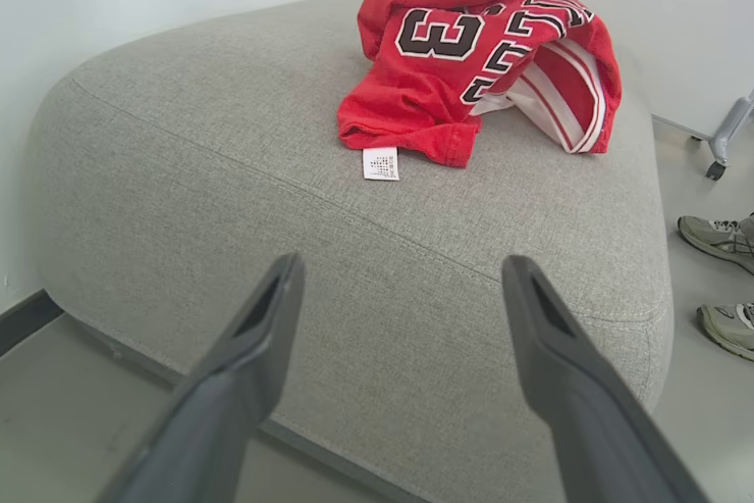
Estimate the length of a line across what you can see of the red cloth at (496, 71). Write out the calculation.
Real size ≈ 22.7 cm
Edge pixels: (363, 48), (620, 94)
Size in pixels = √((620 − 363)² + (94 − 48)²) = 261 px
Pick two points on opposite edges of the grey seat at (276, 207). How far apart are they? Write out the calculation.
Real size ≈ 51.0 cm
Edge pixels: (38, 115), (668, 359)
Size in pixels = √((668 − 38)² + (359 − 115)²) = 676 px
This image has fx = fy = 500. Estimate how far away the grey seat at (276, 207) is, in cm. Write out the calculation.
Depth = focal length × real size ÷ size in pixels = 500 × 51.0 ÷ 676 = 37.7 cm
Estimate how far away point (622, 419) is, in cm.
7.1
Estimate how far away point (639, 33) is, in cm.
148.2
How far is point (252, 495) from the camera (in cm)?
46.7
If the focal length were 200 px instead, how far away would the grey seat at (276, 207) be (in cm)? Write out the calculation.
Depth = focal length × real size ÷ size in pixels = 200 × 51.0 ÷ 676 = 15.1 cm
